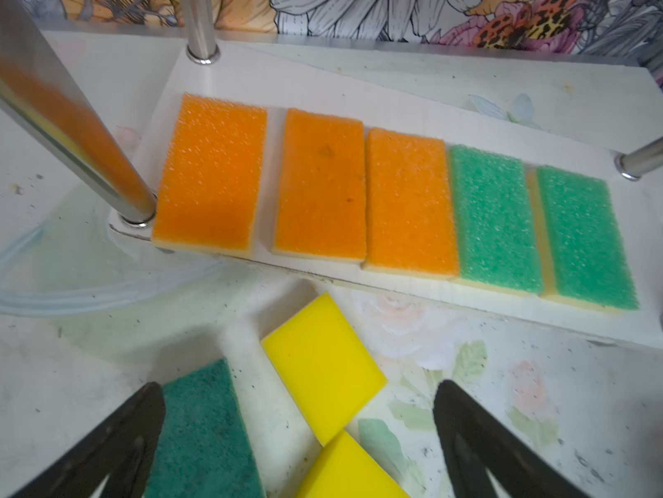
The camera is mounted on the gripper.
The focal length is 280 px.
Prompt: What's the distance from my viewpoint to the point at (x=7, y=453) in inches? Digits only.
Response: 7.1

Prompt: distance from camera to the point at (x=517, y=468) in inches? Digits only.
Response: 2.7

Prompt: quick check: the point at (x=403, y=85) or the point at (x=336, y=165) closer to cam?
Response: point at (x=336, y=165)

